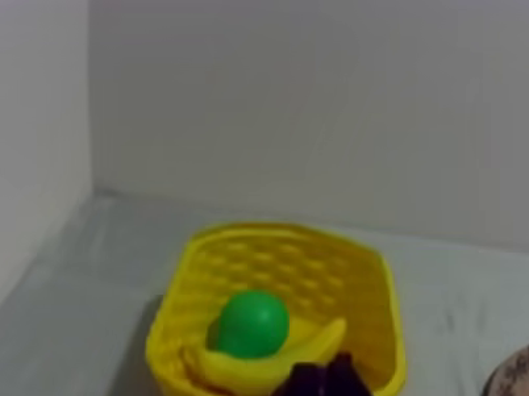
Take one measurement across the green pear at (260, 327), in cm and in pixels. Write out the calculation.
Physical size: about 6.5 cm
Edge pixels: (220, 314), (287, 336)
Size in the image = sqrt((287 - 220)^2 + (336 - 314)^2) = 71 px
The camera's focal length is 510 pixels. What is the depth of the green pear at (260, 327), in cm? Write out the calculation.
Depth = focal length * physical size / size in the image = 510 * 6.5 / 71 = 46.7 cm
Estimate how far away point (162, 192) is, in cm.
72.6
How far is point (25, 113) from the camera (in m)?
0.502
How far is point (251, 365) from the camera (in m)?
0.428
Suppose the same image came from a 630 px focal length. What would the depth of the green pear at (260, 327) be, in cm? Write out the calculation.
Depth = focal length * physical size / size in the image = 630 * 6.5 / 71 = 57.7 cm
